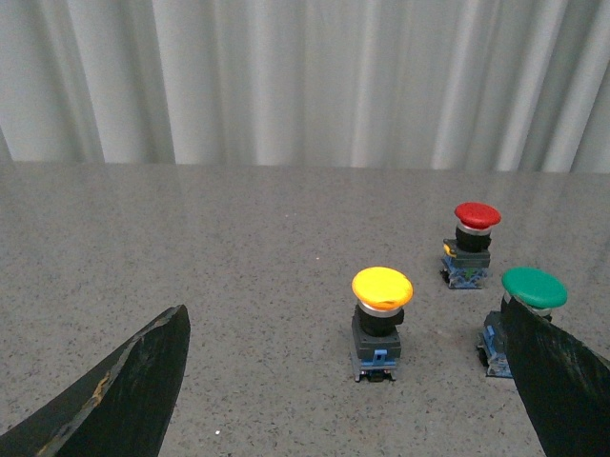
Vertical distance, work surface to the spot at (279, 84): 5.2 inches.
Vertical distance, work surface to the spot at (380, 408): 0.0 inches.
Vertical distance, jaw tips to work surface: 6.2 inches.
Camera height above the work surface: 8.8 inches.
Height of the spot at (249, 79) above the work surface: 5.4 inches.
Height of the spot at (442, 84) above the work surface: 5.3 inches.
